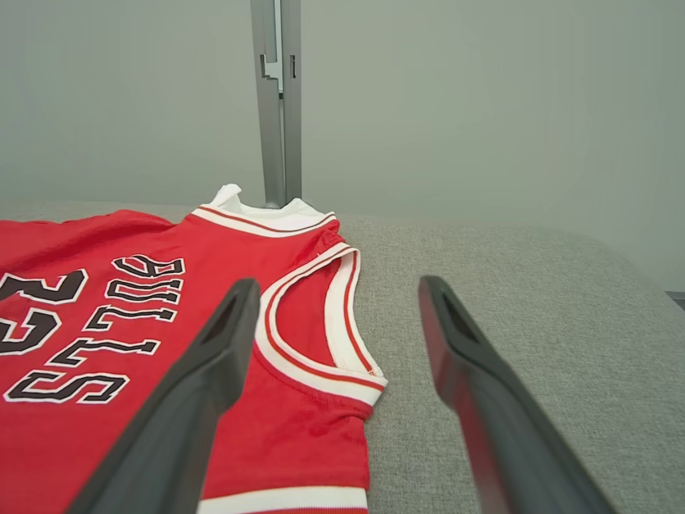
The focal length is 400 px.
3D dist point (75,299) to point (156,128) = 0.466 m
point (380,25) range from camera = 0.588 m
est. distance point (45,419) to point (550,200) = 0.765 m
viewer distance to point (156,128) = 0.659 m
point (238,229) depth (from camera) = 0.379 m
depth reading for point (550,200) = 0.730 m
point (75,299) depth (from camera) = 0.280 m
